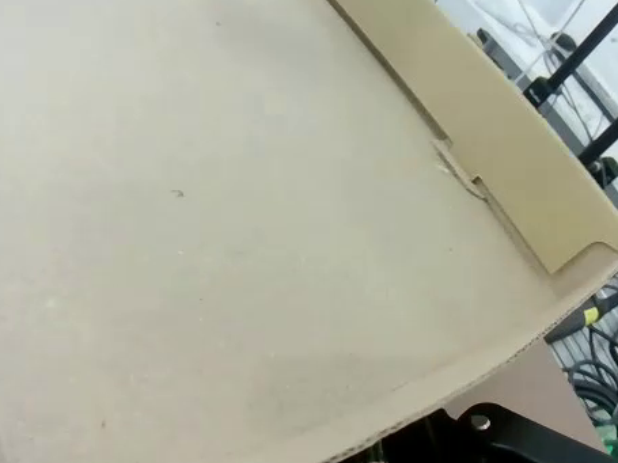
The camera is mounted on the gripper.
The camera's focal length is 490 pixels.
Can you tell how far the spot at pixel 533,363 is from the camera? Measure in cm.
The camera is 33.1 cm from the spot at pixel 533,363.
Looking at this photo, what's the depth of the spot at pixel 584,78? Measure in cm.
Depth: 106.8 cm.
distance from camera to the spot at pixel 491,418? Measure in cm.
Around 9.7 cm.
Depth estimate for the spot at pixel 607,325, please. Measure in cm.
The spot at pixel 607,325 sits about 61.0 cm away.
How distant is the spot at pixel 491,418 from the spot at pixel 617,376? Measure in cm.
Somewhere around 54.8 cm.
